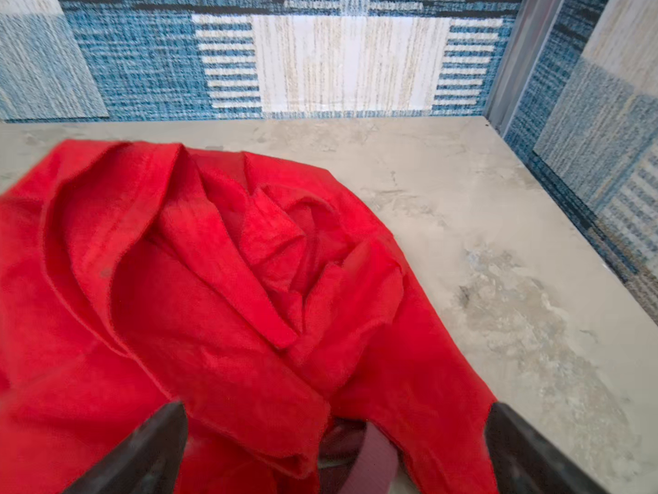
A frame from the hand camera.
The estimated depth of the surface at (579, 417) from the camera is 19 cm.
Of the surface at (652, 157) and the surface at (384, 93), the one with the larger depth is the surface at (384, 93).
Seen from the camera, the surface at (277, 19) lies at a depth of 39 cm.
Straight-line distance, the surface at (579, 417) to the surface at (277, 19): 47 cm.
Looking at the surface at (175, 259) and the surface at (480, 13), the one further back is the surface at (480, 13).
The camera depth at the surface at (194, 12) is 37 cm.
Taking depth into account, the surface at (175, 259) and the surface at (652, 157) are 40 cm apart.
